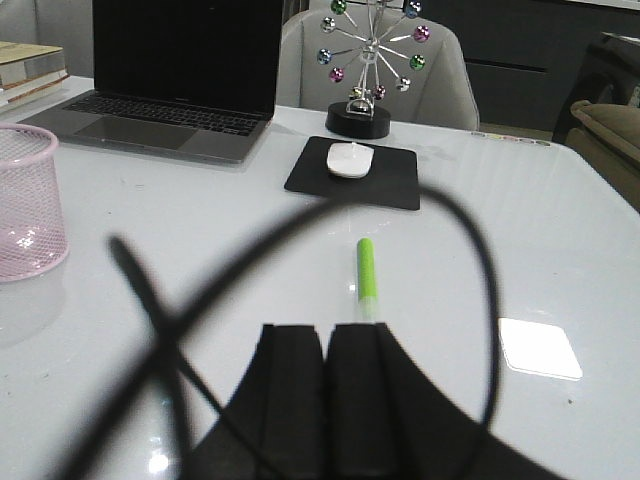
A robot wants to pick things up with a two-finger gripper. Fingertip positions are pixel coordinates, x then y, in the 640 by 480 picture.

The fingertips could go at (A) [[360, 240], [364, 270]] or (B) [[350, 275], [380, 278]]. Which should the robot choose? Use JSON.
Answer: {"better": "B", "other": "finger_hits_object"}

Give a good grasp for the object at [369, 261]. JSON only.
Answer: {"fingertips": [[346, 272], [385, 277]]}

